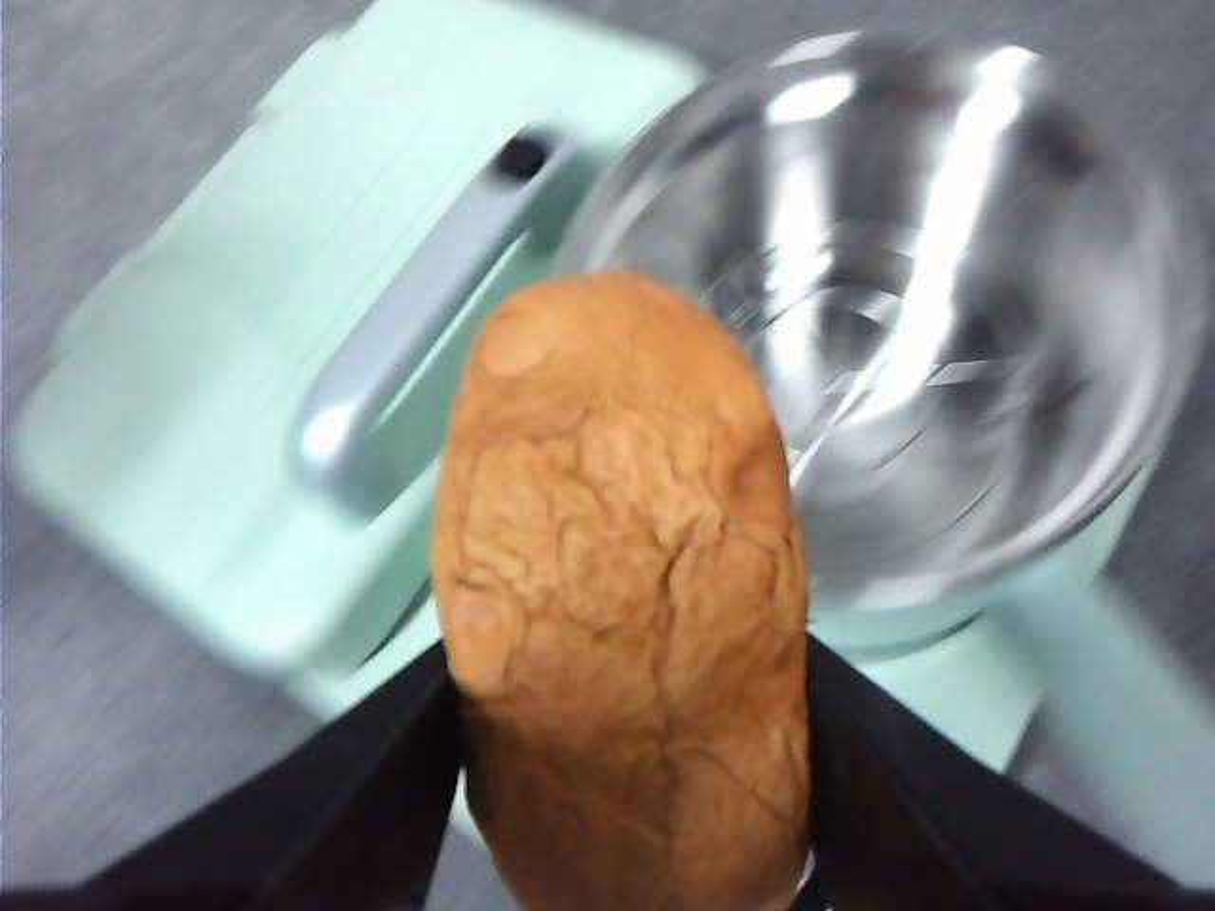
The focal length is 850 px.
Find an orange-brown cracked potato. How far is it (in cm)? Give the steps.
Location: (617, 551)
Opposite edges: (437, 594), (806, 589)
Apparent span = √((806 - 437)² + (594 - 589)²) = 369 px
Real span ≈ 4.8 cm
Distance = focal length · real span / apparent span = 850 · 4.8 / 369 = 11.1 cm
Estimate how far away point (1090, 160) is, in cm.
21.8
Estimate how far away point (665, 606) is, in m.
0.10
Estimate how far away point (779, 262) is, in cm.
26.7
